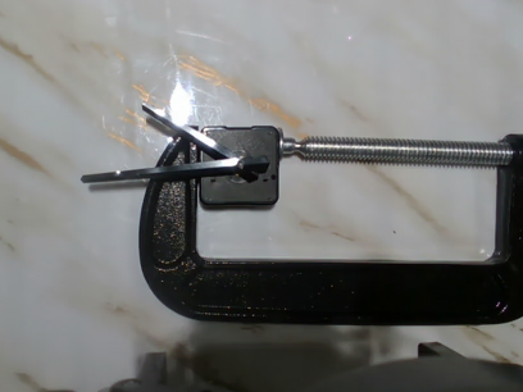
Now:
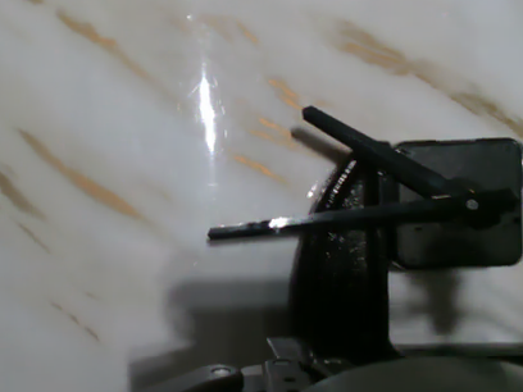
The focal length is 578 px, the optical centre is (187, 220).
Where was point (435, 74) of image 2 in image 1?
[238, 85]
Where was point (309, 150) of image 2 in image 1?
[156, 131]
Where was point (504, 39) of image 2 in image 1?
[282, 63]
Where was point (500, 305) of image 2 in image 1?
[276, 234]
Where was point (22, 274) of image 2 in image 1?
out of view
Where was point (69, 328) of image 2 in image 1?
out of view
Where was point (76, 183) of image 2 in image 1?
[3, 148]
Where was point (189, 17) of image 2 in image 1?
[80, 42]
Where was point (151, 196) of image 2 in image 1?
[53, 158]
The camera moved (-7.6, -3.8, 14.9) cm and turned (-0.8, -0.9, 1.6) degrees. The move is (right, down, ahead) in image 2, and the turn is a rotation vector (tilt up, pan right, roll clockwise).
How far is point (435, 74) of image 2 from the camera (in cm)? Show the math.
Same point in image 1: (238, 85)
Lens distortion: small
With the camera's turn undone = (238, 85) rotated by (0.8, 0.9, -1.6) degrees = (243, 75)
Disparity in x = 243 - 435 = -192 px
Pixels from centre = 243 - 187 = 56 px
Depth = (focal length × move right - pixels from centre × move ahead) / disparity = (578 × (-7.6) - 56 × 14.9) / (-192) = (-4392.8 - 834.4) / (-192) = -5227.2 / (-192) = 27.2 cm
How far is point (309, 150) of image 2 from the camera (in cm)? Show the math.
Same point in image 1: (156, 131)
Lens distortion: small
With the camera's turn undone = (156, 131) rotated by (0.8, 0.9, -1.6) degrees = (162, 124)
Disparity in x = 162 - 309 = -147 px
Pixels from centre = 162 - 187 = -25 px
Depth = (focal length × move right - pixels from centre × move ahead) / disparity = (578 × (-7.6) - (-25) × 14.9) / (-147) = (-4392.8 - (-372.5)) / (-147) = -4020.3 / (-147) = 27.3 cm
